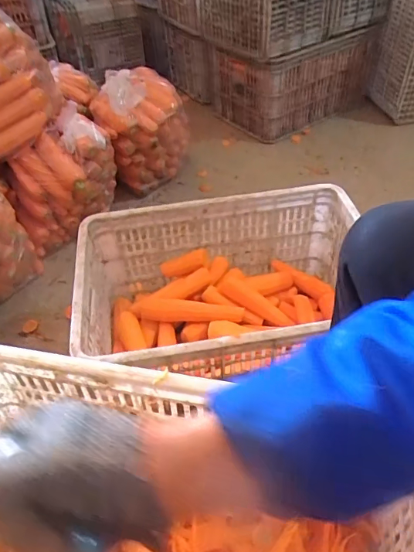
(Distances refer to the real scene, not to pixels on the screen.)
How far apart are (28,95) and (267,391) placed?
109.0 cm

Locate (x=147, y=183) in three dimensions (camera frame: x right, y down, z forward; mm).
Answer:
(-190, -293, 1406)

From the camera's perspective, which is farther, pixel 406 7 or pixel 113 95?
pixel 406 7

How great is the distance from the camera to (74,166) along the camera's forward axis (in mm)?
1112

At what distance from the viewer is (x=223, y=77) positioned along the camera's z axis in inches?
64.28

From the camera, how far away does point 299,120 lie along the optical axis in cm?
165.4

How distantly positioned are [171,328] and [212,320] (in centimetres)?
8.8

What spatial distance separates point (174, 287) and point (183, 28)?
64.75 inches

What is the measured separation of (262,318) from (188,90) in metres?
1.460

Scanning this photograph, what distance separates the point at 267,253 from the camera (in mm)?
1014

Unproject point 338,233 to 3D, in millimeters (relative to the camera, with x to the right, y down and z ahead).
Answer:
(265, -85, 892)

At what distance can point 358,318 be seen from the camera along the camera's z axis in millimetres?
318

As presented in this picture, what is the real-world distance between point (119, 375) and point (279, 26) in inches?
51.54

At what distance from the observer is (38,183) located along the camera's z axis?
44.26 inches

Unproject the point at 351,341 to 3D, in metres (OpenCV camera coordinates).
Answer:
(0.098, 0.044, 0.301)

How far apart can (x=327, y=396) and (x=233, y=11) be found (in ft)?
5.429

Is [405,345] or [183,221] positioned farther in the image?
[183,221]

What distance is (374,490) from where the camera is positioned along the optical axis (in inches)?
10.76

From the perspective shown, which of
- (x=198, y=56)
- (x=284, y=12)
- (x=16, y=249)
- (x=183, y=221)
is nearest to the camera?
(x=183, y=221)

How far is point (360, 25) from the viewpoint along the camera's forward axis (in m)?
1.595

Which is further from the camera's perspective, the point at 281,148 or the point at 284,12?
the point at 281,148

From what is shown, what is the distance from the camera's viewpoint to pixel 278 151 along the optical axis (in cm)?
155.9

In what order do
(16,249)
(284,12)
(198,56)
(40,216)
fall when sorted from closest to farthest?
(16,249) < (40,216) < (284,12) < (198,56)
